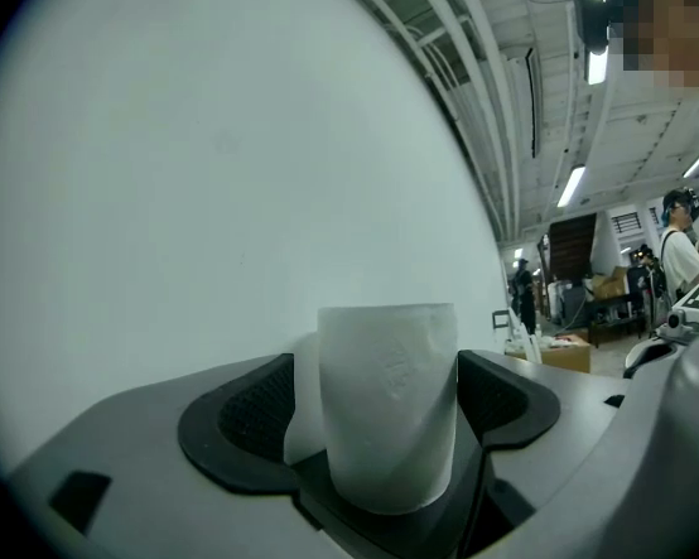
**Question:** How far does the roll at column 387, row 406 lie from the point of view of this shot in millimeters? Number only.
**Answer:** 87

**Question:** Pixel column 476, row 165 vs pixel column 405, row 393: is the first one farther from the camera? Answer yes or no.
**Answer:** yes

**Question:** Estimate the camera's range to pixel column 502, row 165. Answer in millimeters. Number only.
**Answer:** 1354

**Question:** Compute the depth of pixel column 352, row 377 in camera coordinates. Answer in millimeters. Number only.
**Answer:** 92

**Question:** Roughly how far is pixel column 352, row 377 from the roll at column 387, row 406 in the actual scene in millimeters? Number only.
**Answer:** 23

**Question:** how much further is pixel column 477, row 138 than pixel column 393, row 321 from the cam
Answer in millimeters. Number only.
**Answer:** 1088

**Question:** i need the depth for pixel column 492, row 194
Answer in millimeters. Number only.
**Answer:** 2003

